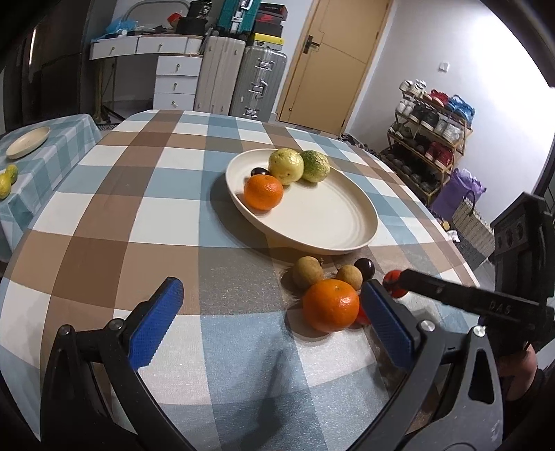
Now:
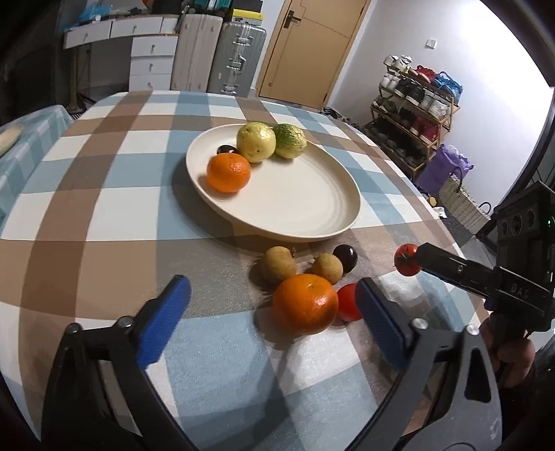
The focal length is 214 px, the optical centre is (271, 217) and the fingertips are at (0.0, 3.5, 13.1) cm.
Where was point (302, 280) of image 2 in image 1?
[330, 283]
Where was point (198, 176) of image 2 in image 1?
[235, 193]
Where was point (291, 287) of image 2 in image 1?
[321, 289]
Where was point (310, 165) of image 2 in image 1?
[333, 189]
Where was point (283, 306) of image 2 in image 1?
[313, 304]
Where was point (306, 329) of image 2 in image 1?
[333, 325]
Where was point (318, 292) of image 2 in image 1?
[343, 293]
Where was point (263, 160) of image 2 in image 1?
[291, 183]
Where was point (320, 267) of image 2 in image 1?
[343, 275]
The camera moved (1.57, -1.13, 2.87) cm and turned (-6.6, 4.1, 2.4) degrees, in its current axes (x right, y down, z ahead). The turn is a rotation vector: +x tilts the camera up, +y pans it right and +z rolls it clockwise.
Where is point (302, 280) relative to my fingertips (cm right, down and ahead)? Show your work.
In image 1: (330, 283)
Lens distortion: small
Corrected for the turn = (330, 283) rotated by (6.6, -4.1, -2.4) degrees = (315, 254)
Shift in y = 254 - 280 = -26 px
Pixels from centre = 254 - 217 = 37 px
Depth = (focal length · move down - pixels from centre · move ahead) / shift = (214 · (-1.13) - 37 · 2.87) / (-26) = (-241.82 - 106.19) / (-26) = -348.01 / (-26) = 13.4 cm
Right of the camera ≈ 2.0 cm
Down from the camera ≈ 4.1 cm
Offset = (right, down, depth) - fingertips = (2.0, 4.1, 13.4) - (0.0, 3.5, 13.1) = (2.0, 0.6, 0.3) cm
Between the fingers? maybe
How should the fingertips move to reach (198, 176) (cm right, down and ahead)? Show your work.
In image 1: (235, 193)
Lens distortion: too large to triangulate
Depth by eye ≈ 22.5 cm
Right of the camera ≈ -8.2 cm
Down from the camera ≈ -4.6 cm
Offset = (right, down, depth) - fingertips = (-8.2, -4.6, 22.5) - (0.0, 3.5, 13.1) = (-8.2, -8.1, 9.4) cm
Between the fingers? no
